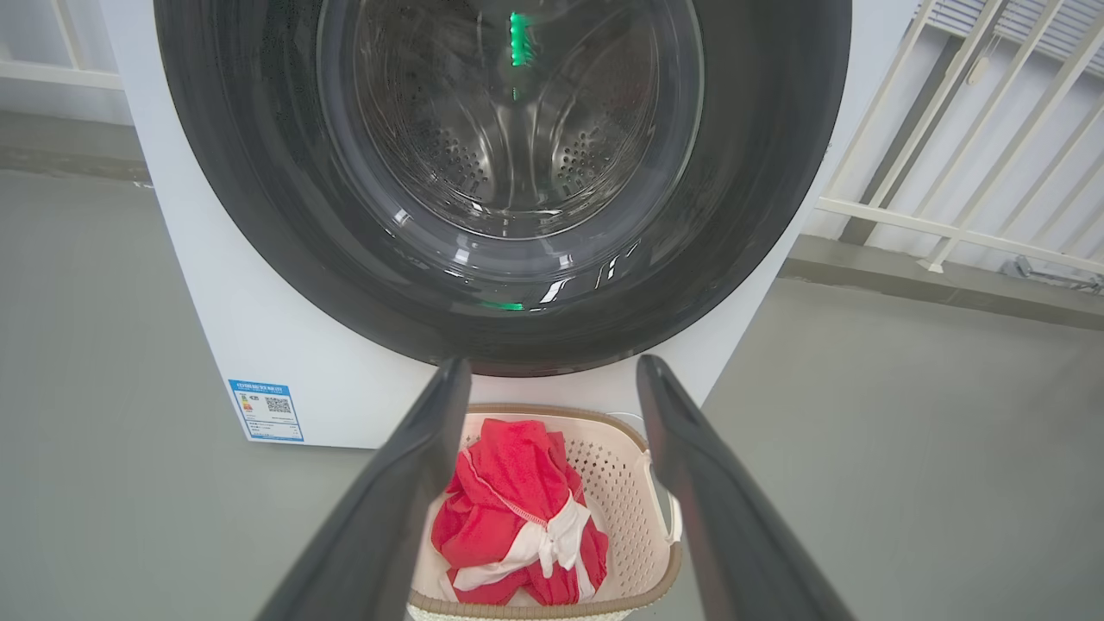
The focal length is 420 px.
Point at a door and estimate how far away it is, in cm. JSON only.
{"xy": [733, 172], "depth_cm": 34.4}
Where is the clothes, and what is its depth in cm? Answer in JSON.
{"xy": [509, 510], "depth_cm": 40.3}
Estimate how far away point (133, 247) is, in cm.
82.7
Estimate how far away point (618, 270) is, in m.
0.409
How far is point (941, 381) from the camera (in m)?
1.003
